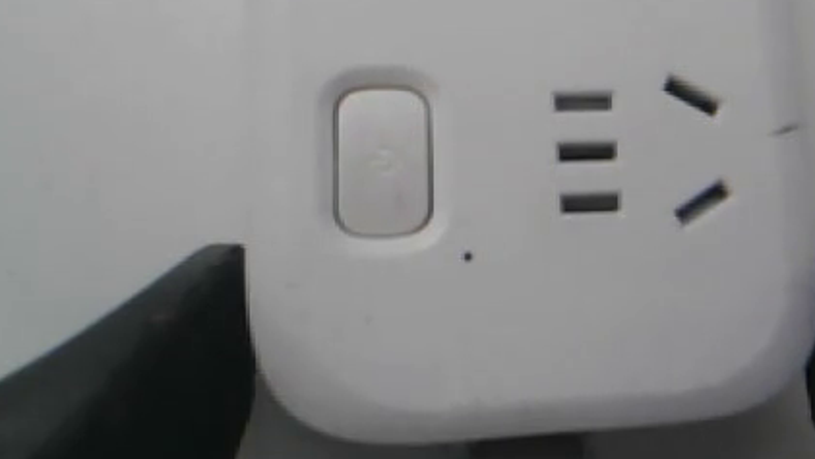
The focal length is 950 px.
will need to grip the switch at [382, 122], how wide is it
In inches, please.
0.4 in
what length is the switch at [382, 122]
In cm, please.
1.7 cm
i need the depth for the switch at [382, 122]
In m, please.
0.114 m
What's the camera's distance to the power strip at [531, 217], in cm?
11.3 cm
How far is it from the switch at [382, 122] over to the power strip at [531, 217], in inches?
0.8 in
